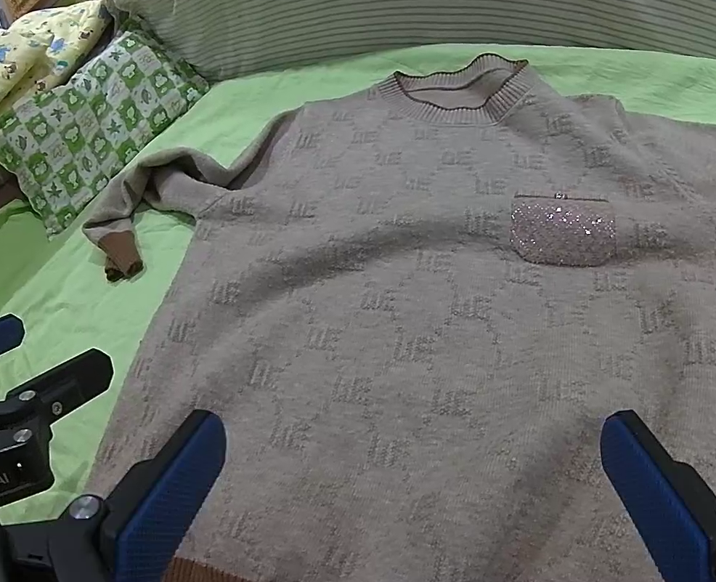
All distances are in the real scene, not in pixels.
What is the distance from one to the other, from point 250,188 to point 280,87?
0.757 feet

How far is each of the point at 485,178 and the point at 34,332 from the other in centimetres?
53.8

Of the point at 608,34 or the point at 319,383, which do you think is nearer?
the point at 319,383

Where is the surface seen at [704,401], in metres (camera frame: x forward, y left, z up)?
(0.185, -0.182, -0.061)

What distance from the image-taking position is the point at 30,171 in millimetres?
585

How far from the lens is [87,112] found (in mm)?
623

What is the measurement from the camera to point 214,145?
577mm

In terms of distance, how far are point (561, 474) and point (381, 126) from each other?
0.404m

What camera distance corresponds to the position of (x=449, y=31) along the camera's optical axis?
0.508 m

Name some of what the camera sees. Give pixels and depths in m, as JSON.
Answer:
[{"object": "sequinned chest pocket", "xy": [563, 239], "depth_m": 0.307}, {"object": "beige knit sweater", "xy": [454, 328], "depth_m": 0.282}]

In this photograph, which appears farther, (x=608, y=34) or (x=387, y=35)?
(x=387, y=35)

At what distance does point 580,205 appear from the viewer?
31.6cm

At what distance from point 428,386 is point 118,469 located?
204mm

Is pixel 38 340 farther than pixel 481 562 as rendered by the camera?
Yes

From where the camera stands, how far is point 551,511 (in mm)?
186

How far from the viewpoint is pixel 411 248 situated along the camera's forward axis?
34.3 cm

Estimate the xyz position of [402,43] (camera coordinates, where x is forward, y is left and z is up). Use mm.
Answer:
(543, -52, 333)

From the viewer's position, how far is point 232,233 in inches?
16.52
